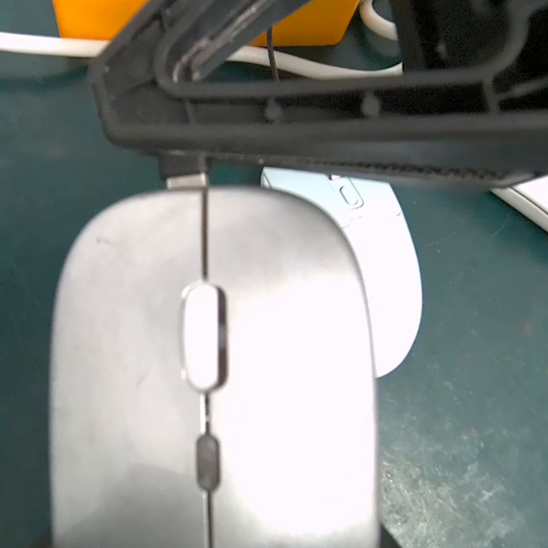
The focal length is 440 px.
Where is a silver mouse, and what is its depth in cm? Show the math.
Location: (216, 452)
Opposite edges: (51, 446), (376, 441)
Apparent size = √((376 - 51)² + (446 - 441)²) = 325 px
True size ≈ 5.6 cm
Depth = focal length × true size / apparent size = 440 × 5.6 / 325 = 7.6 cm
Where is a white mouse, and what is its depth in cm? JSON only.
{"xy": [395, 316], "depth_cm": 18.5}
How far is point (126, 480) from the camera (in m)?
0.073
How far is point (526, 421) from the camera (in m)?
0.210
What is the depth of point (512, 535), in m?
0.196
